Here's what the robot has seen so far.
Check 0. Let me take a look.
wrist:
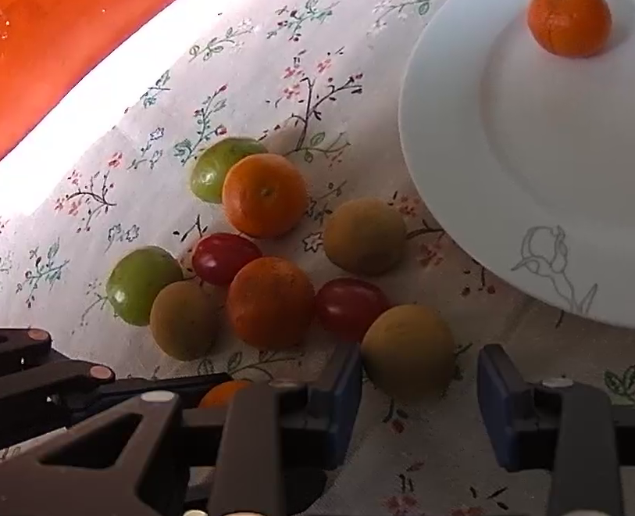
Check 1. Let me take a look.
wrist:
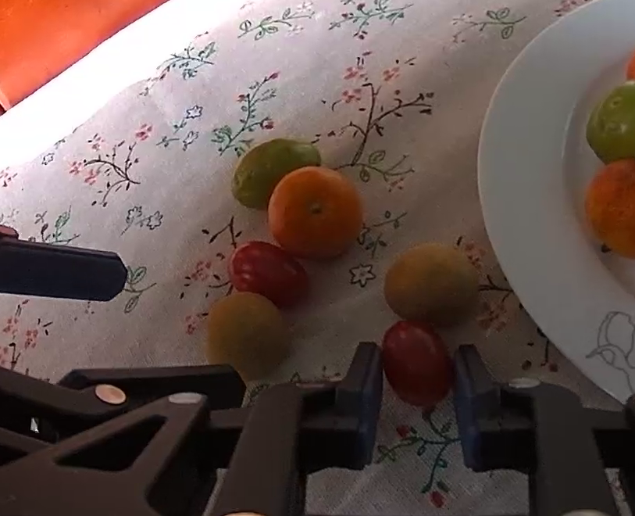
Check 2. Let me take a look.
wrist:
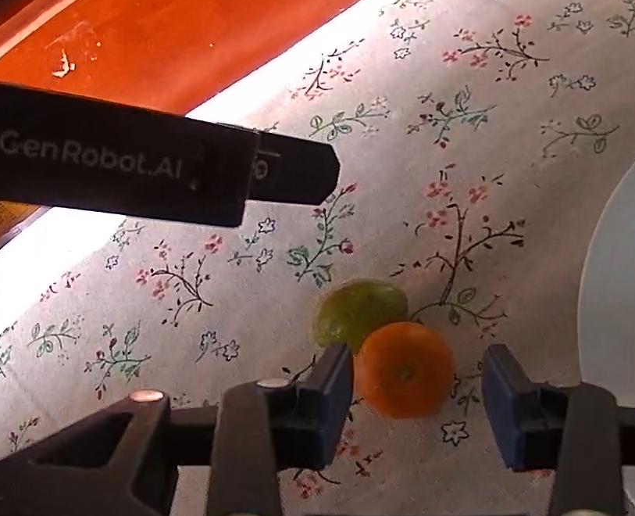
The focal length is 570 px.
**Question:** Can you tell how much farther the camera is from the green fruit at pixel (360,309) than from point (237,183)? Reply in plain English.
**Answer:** The front-to-back separation from point (237,183) back to the green fruit at pixel (360,309) is 3.4 inches.

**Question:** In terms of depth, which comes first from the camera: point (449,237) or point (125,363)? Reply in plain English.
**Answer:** Between point (449,237) and point (125,363), the lens is nearest to point (449,237).

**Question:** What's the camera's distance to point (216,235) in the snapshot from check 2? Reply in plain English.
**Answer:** The distance between the lens and point (216,235) in the snapshot from check 2 is 11.4 inches.

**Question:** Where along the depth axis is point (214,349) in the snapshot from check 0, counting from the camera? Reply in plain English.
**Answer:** The camera is separated from point (214,349) in the snapshot from check 0 by 8.4 inches.

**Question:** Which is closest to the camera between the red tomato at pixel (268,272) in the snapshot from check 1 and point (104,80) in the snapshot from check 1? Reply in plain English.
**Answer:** Of the red tomato at pixel (268,272) in the snapshot from check 1 and point (104,80) in the snapshot from check 1, the lower depth value goes to the red tomato at pixel (268,272) in the snapshot from check 1.

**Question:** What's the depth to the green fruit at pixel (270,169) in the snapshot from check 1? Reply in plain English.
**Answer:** Judging by eye, the green fruit at pixel (270,169) in the snapshot from check 1 is 8.5 inches from the camera.

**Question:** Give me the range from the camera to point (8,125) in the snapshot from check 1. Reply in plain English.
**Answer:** Point (8,125) in the snapshot from check 1 lies at roughly 13.9 inches from the camera.

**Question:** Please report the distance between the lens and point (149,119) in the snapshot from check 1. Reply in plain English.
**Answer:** The image puts point (149,119) in the snapshot from check 1 at a depth of 11.5 inches.

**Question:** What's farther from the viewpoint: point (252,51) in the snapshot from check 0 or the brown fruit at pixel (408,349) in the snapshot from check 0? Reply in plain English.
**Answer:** Out of point (252,51) in the snapshot from check 0 and the brown fruit at pixel (408,349) in the snapshot from check 0, the one further from the camera is point (252,51) in the snapshot from check 0.

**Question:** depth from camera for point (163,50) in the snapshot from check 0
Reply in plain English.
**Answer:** The z-distance from the camera to point (163,50) in the snapshot from check 0 is 14.1 inches.

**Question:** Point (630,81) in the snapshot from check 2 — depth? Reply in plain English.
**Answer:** The camera is separated from point (630,81) in the snapshot from check 2 by 9.0 inches.

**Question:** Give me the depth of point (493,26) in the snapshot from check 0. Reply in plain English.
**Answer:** Relative to the camera, point (493,26) in the snapshot from check 0 sits at a depth of 8.7 inches.

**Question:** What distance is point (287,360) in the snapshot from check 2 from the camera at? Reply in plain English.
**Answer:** In camera coordinates, point (287,360) in the snapshot from check 2 has a depth of 9.1 inches.

